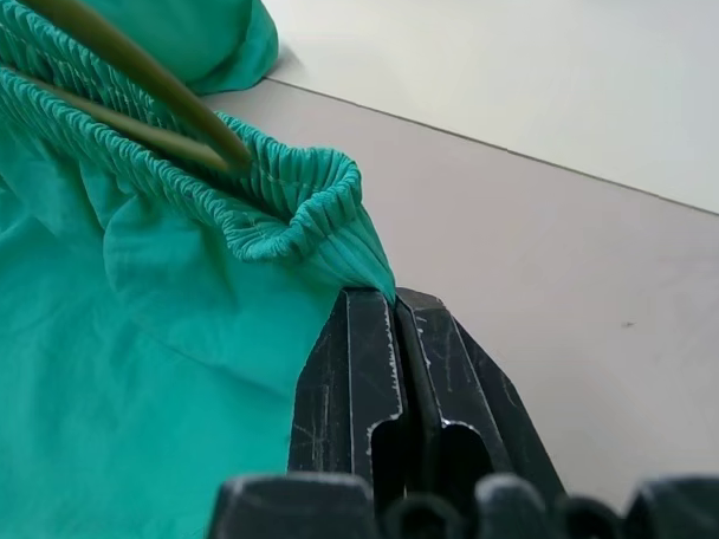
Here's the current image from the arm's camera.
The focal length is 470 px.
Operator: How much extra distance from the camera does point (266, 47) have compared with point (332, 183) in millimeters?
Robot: Looks like 243 millimetres.
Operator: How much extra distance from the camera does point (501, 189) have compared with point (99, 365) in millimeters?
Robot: Looks like 46 millimetres.
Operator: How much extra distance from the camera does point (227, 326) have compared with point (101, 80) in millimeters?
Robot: Looks like 50 millimetres.
